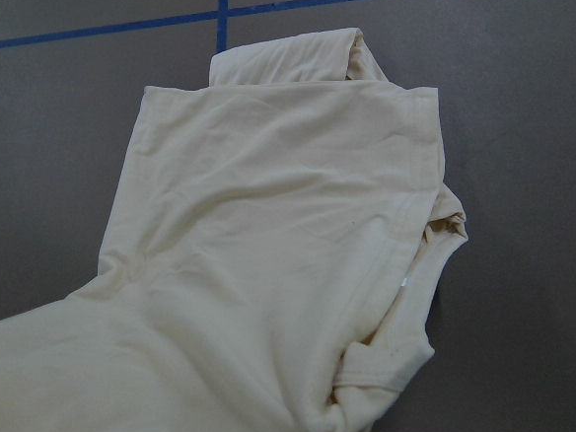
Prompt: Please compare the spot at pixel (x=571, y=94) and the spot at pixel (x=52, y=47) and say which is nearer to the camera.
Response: The spot at pixel (x=571, y=94)

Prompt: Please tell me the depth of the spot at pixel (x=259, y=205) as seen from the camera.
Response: ~37.3 centimetres

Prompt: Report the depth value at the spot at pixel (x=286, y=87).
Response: ~40.7 centimetres

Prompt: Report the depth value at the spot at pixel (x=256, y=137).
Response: ~39.5 centimetres

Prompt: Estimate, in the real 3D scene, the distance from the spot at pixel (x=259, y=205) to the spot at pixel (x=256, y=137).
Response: ~6.3 centimetres

